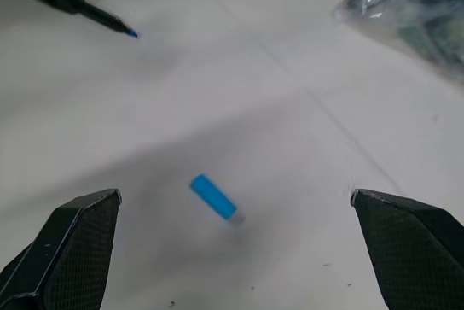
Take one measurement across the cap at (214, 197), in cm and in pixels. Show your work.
Physical size: about 4.2 cm
Endpoints: (194, 178), (239, 221)
Size in pixels = sqrt((239 - 194)^2 + (221 - 178)^2) = 62 px
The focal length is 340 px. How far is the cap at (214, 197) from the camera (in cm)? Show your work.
Distance = focal length * physical size / size in pixels = 340 * 4.2 / 62 = 23.0 cm
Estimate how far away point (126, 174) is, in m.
0.224
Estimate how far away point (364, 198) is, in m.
0.097
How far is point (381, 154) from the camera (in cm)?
30.7
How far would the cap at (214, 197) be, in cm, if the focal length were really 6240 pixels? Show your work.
Distance = focal length * physical size / size in pixels = 6240 * 4.2 / 62 = 422.7 cm
